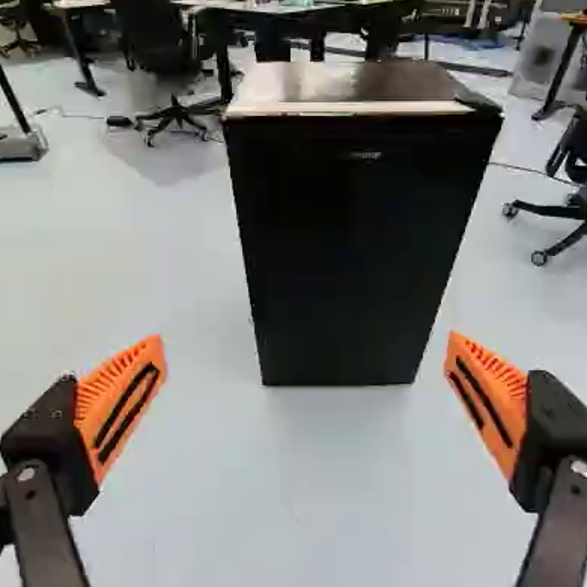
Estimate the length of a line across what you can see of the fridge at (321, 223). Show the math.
Real span: about 46.3 cm
Opposite edges: (237, 226), (468, 219)
Apparent span = sqrt((468 - 237)^2 + (226 - 219)^2) = 231 px
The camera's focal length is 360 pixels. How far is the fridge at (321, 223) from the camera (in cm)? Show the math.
Depth = focal length * real span / apparent span = 360 * 46.3 / 231 = 72.2 cm
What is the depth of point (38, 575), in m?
0.079
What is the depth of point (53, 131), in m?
2.843
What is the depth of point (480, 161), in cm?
63.8
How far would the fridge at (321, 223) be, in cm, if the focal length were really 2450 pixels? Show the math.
Depth = focal length * real span / apparent span = 2450 * 46.3 / 231 = 491.1 cm
